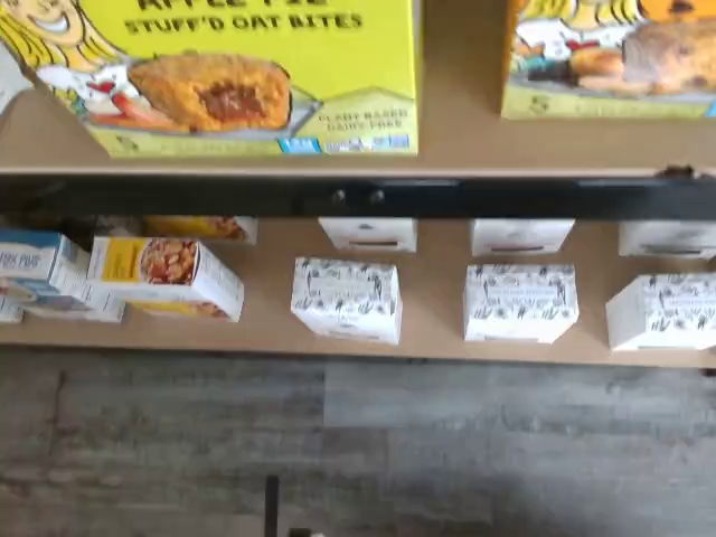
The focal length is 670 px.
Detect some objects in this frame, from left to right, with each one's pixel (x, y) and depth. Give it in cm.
white and yellow box: [10, 312]; 100.3 cm
white and yellow box: [44, 273]; 82.6 cm
yellow oat bites box: [144, 77]; 27.3 cm
white and yellow box: [166, 276]; 81.1 cm
white and yellow box: [243, 229]; 97.7 cm
white and yellow box: [342, 299]; 80.0 cm
white and yellow box: [348, 233]; 93.4 cm
white and yellow box: [489, 236]; 90.1 cm
white and yellow box: [530, 303]; 77.5 cm
yellow oat bites box: [589, 58]; 27.1 cm
white and yellow box: [674, 238]; 87.2 cm
white and yellow box: [678, 311]; 75.3 cm

